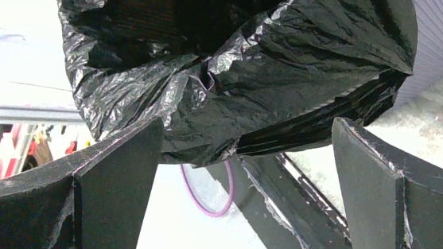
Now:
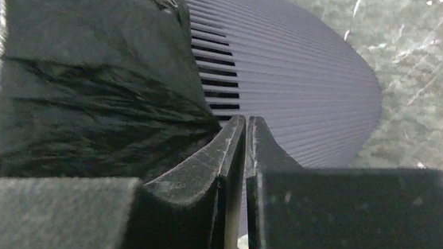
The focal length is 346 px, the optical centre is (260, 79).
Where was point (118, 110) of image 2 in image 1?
moved
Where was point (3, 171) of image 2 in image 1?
moved
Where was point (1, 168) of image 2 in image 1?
moved
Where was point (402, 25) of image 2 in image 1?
out of view
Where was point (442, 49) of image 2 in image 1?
out of view
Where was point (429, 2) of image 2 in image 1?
out of view
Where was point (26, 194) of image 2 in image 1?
on the gripper
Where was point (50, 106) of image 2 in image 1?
moved
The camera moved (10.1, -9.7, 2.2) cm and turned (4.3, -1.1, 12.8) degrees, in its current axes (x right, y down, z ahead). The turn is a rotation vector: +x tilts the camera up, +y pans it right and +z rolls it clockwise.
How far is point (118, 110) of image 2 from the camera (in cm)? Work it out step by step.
In image 1: it moved, so can't triangulate
Estimated depth: about 12.7 cm
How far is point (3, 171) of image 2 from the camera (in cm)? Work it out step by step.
In image 1: it moved, so can't triangulate
Estimated depth: about 10.5 cm
